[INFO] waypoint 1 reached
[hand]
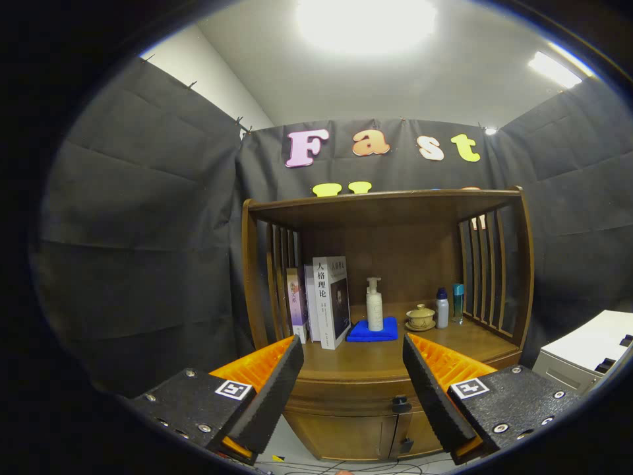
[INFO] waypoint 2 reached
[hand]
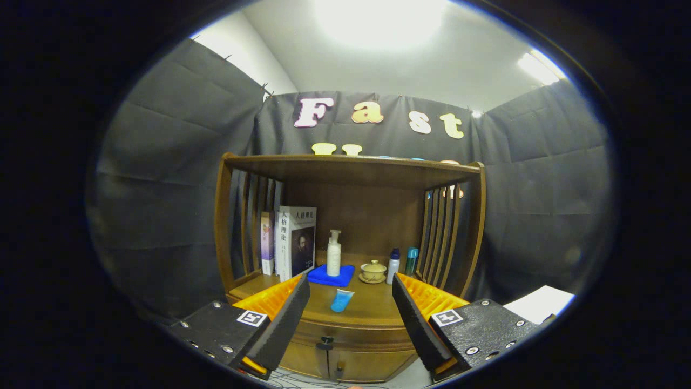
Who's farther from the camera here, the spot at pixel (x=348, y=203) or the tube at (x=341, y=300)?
spot at pixel (x=348, y=203)
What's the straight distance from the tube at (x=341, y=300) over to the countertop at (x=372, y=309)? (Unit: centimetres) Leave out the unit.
8.2
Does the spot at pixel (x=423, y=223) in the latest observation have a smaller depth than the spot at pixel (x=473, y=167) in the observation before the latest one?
Yes
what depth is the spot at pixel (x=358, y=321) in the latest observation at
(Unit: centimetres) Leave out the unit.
30.3
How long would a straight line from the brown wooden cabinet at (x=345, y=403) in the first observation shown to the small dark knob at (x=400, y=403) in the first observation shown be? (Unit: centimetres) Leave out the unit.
11.3
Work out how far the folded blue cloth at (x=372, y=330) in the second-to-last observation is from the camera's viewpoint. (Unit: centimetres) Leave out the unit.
53.7
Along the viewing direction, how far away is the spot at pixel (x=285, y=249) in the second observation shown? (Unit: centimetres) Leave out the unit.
44.6
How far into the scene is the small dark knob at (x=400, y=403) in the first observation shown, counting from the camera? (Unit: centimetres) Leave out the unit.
28.2
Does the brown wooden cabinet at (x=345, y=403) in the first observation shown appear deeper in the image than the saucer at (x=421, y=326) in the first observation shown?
No
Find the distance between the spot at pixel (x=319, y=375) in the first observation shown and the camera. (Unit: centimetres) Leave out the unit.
34.6
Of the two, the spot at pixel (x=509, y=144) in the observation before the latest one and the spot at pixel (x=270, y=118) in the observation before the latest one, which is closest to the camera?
spot at pixel (x=509, y=144) in the observation before the latest one
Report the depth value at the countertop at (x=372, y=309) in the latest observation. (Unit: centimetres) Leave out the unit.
35.6
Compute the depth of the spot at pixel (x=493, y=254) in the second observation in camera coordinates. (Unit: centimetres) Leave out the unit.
80.5
